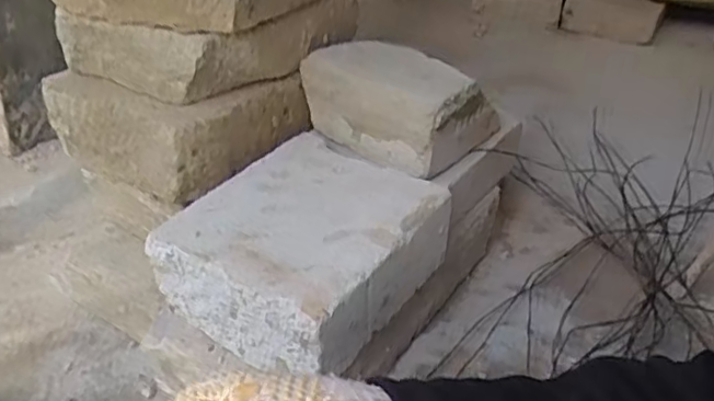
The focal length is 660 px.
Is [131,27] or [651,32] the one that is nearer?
[131,27]

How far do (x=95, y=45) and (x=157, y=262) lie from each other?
0.255m

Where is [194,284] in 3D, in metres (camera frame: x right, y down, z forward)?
(-0.151, 0.078, 0.612)

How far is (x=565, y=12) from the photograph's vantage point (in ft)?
4.510

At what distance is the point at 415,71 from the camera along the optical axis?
27.04 inches

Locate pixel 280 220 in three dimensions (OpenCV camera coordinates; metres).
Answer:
(-0.073, 0.019, 0.631)

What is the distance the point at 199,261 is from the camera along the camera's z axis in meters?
0.592

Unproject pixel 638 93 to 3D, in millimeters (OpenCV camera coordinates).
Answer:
(560, -212, 1305)

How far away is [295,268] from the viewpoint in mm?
579

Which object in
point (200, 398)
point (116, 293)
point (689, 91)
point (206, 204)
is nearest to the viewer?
point (200, 398)

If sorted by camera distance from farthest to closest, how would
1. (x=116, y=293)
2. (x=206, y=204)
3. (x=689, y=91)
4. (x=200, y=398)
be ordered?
1. (x=689, y=91)
2. (x=116, y=293)
3. (x=206, y=204)
4. (x=200, y=398)

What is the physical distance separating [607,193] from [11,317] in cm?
82.2

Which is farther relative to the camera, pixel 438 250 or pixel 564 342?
pixel 564 342

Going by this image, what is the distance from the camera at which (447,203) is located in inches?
26.31

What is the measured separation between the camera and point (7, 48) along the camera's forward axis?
39.42 inches

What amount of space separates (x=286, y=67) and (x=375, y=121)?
0.409 feet

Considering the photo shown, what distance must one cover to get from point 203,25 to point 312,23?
0.155 metres

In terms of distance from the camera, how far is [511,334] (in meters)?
0.764

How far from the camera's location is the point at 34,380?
0.730m

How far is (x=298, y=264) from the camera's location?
22.95 inches

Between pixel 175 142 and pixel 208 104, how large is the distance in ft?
0.208

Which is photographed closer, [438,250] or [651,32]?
[438,250]

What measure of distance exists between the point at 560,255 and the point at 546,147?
27.3cm
